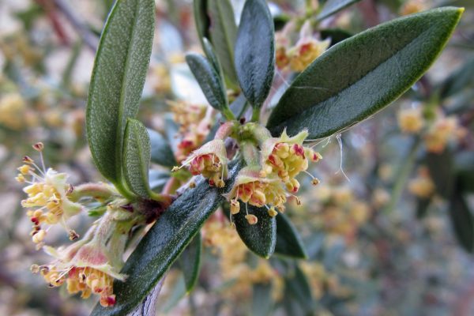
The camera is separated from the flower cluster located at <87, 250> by three inches.
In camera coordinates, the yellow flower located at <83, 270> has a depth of three inches.
